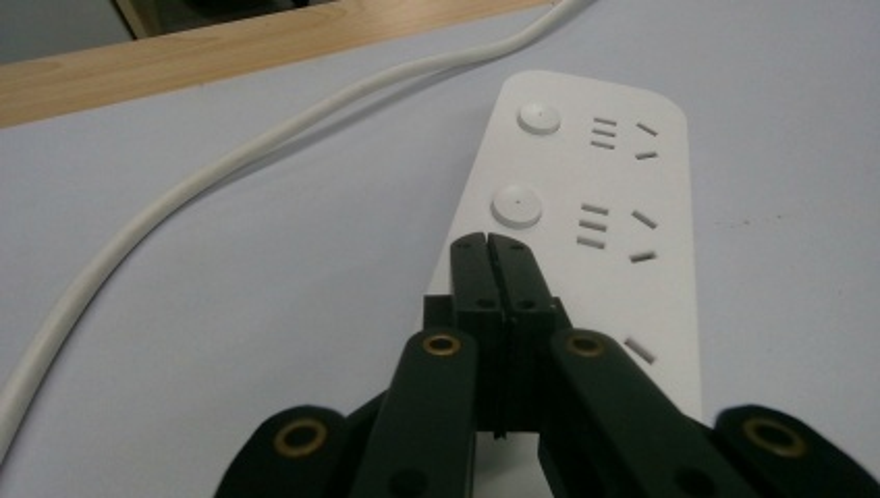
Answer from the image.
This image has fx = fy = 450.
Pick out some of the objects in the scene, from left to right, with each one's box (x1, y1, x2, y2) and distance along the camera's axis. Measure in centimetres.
- white power cable: [0, 0, 592, 465]; 13.1 cm
- white power strip: [430, 71, 702, 419]; 13.9 cm

